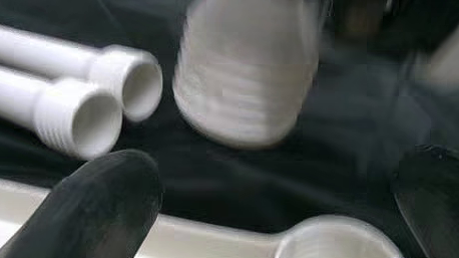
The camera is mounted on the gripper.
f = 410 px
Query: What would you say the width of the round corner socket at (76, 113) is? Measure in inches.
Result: 1.9 in
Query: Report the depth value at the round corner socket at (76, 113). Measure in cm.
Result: 23.3 cm
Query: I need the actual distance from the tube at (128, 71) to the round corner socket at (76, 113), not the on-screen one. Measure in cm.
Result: 4.6 cm
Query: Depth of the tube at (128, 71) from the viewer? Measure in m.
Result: 0.261 m
